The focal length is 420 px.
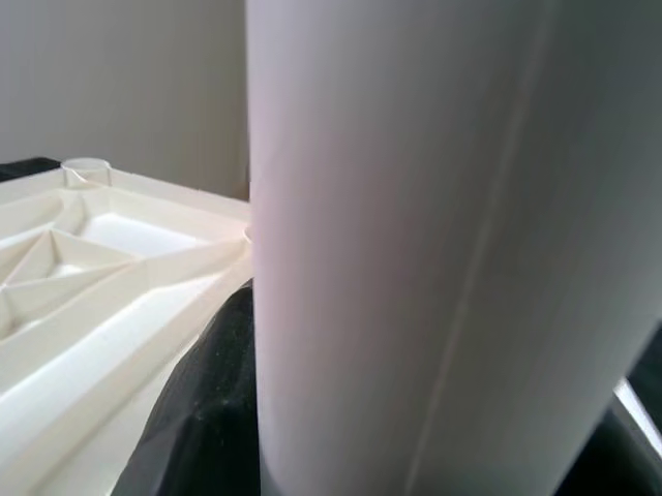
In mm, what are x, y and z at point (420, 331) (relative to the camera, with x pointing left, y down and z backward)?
(-11, 11, -51)

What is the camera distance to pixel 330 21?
1.67 inches

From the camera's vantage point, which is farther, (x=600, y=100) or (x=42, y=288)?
(x=42, y=288)

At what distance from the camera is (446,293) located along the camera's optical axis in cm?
4.9

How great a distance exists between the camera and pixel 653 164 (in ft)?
0.142

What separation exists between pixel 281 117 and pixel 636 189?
4.0 centimetres

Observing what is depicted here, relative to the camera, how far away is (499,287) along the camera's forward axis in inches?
1.90

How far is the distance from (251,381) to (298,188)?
0.096 ft

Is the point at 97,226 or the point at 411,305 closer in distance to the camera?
the point at 411,305

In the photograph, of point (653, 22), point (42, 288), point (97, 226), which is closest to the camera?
point (653, 22)

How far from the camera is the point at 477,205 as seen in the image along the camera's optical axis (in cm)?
4.5

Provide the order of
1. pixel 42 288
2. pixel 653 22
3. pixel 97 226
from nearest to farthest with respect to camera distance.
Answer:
pixel 653 22
pixel 42 288
pixel 97 226

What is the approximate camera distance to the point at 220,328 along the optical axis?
6.7 cm

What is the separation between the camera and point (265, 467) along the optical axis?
0.061 m

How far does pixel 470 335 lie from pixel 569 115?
2.7 centimetres

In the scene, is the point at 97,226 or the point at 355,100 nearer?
the point at 355,100

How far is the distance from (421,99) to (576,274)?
27 millimetres

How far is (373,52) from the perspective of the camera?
42mm

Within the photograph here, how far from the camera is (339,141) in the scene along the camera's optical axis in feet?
0.151

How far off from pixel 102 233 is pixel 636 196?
0.455 m

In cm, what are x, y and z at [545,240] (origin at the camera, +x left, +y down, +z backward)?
(-2.4, 0.0, -4.6)

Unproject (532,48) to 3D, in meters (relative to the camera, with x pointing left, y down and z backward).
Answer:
(-0.019, -0.019, -0.040)
